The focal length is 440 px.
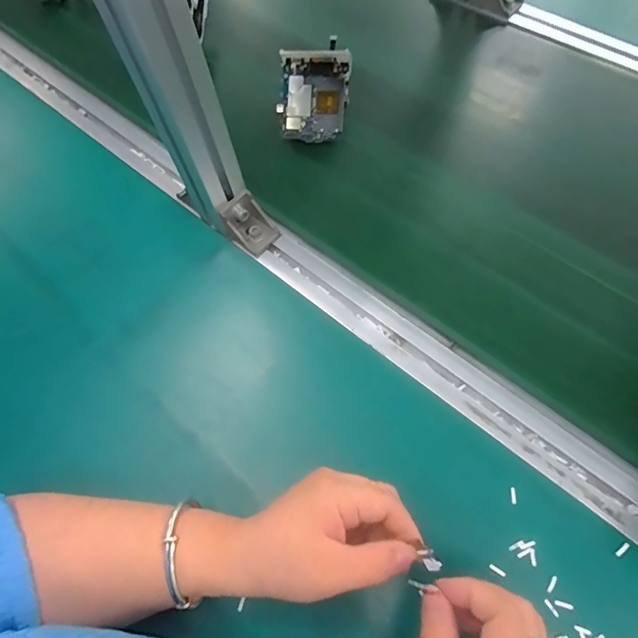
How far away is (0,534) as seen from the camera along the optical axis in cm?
26.5

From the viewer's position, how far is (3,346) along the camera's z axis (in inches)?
20.55

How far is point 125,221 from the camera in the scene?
51.6cm

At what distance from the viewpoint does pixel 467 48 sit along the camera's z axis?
0.57 m

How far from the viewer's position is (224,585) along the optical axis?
259 mm

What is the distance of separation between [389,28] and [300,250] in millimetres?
674

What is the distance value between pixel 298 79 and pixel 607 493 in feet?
1.56

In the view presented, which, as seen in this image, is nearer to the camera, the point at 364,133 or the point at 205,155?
the point at 205,155

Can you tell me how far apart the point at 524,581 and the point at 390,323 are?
21.5 cm

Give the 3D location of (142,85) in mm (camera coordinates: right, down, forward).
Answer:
(-129, -171, 320)

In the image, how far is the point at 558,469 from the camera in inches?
12.96

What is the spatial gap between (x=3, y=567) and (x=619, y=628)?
0.39 meters

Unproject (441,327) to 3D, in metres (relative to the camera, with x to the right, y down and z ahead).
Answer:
(0.108, 0.008, 0.386)

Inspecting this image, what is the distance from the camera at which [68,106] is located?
548mm

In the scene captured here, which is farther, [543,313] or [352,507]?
[543,313]

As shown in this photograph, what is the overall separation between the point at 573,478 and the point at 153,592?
0.30 m

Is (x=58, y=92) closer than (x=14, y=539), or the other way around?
(x=14, y=539)

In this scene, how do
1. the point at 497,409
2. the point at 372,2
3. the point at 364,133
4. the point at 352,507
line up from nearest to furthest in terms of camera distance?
1. the point at 352,507
2. the point at 497,409
3. the point at 364,133
4. the point at 372,2

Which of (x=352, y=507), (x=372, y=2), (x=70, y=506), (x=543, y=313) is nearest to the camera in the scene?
(x=352, y=507)

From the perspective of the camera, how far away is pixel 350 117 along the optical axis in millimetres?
487

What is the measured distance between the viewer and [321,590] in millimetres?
252

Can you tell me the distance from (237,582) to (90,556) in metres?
0.10

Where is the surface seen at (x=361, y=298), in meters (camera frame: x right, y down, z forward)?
(0.039, -0.019, 0.404)
